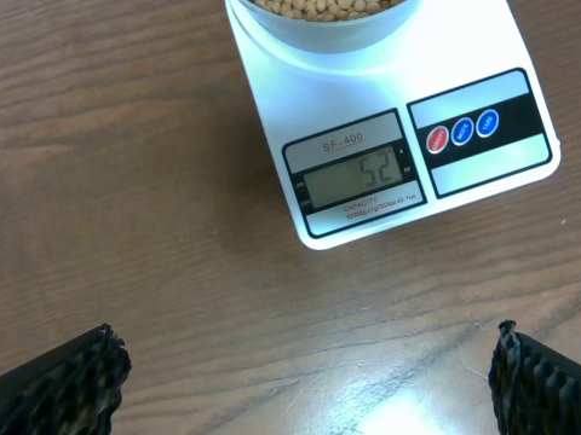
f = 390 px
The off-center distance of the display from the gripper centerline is 0.030 m right.
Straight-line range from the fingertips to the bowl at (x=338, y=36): 0.149 m.
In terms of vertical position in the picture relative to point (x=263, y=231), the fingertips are further down.
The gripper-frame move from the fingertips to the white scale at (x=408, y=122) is 0.054 m right, 0.025 m up and 0.147 m forward.
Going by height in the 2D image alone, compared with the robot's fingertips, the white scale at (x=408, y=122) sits higher.
